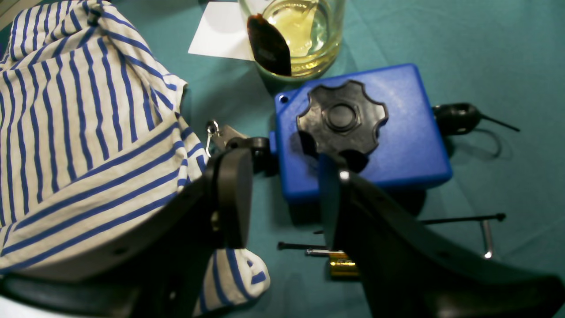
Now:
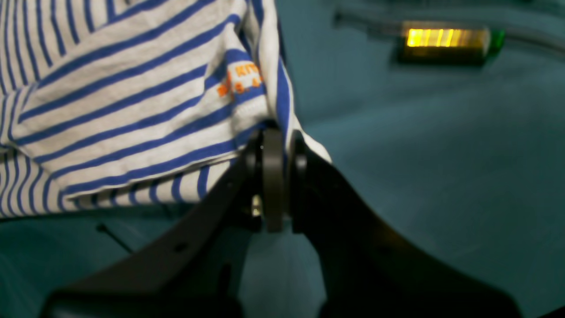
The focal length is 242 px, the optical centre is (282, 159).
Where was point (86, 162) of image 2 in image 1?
out of view
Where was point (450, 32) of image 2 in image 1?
hidden
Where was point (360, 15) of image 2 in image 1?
[300, 244]
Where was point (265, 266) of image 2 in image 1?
out of view
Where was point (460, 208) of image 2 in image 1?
out of view
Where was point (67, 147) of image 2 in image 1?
out of view
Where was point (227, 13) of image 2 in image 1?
hidden
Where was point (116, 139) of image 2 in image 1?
out of view
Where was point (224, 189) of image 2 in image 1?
on the gripper
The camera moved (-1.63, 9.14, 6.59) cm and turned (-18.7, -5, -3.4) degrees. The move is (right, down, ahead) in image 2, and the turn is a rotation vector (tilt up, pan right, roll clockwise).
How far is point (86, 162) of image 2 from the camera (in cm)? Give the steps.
Match in image 1: out of view, so can't triangulate
Depth by eye ≈ 15.6 cm
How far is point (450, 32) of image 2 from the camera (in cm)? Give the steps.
Match in image 1: hidden, so can't triangulate
Depth by eye ≈ 13.3 cm
